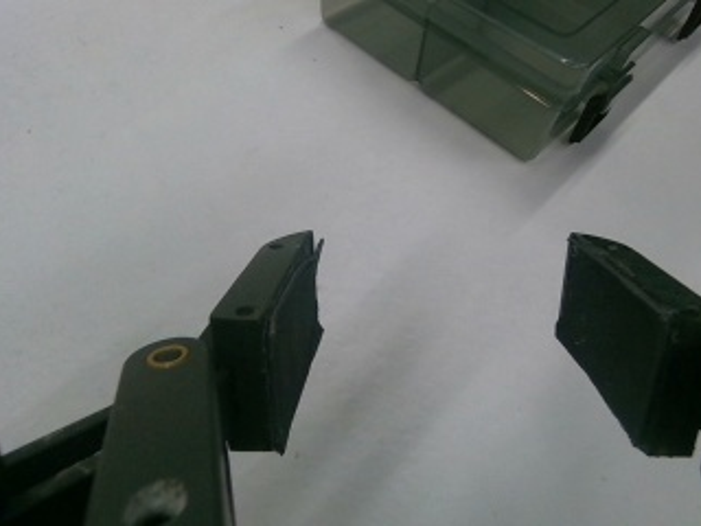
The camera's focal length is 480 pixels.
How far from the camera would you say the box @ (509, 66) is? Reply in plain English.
Roughly 16.8 centimetres.
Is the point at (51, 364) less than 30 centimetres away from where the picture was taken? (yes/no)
yes
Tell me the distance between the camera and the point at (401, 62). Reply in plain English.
21.2 centimetres.
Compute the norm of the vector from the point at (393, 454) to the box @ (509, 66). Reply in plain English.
About 13.9 centimetres.
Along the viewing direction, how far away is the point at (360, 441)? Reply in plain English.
It's roughly 14.1 centimetres from the lens.
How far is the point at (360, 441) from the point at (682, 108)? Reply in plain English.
Somewhere around 22.1 centimetres.
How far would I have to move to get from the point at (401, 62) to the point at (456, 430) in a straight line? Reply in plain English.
Roughly 15.8 centimetres.
